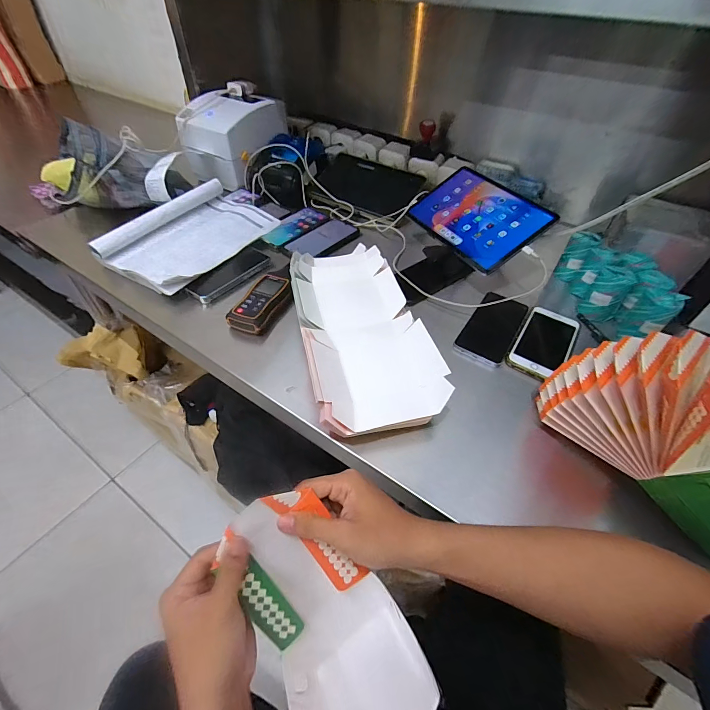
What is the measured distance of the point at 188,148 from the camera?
838mm

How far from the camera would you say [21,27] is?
1.401m

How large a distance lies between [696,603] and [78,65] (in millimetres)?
2415

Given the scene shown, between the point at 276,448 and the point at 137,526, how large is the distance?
2.709 ft

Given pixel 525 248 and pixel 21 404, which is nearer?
pixel 525 248

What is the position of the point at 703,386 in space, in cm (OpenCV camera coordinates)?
(31.5, 2.9, 31.3)

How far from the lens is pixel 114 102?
1.639m

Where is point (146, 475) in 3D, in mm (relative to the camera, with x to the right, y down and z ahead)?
(-723, 415, 1193)

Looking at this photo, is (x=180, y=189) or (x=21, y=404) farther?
(x=21, y=404)

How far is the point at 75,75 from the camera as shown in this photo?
155.1 centimetres

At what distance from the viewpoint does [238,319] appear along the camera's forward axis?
1.762 ft

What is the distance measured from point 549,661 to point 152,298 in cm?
79.3

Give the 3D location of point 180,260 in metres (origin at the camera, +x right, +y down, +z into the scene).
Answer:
(-0.311, -0.169, 0.615)

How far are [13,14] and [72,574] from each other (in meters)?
2.091

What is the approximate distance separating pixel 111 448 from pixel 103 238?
97.6 cm

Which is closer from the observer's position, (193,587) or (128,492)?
(193,587)

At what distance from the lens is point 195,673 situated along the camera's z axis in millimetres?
265

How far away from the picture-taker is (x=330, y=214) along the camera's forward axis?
81.9 centimetres

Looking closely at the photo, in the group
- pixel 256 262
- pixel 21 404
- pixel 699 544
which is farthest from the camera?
pixel 21 404

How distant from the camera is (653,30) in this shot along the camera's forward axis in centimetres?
68.4

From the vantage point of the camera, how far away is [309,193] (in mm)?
840

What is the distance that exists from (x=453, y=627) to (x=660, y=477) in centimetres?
32.8

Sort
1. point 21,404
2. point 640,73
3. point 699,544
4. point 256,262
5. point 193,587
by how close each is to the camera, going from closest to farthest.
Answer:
1. point 193,587
2. point 699,544
3. point 256,262
4. point 640,73
5. point 21,404
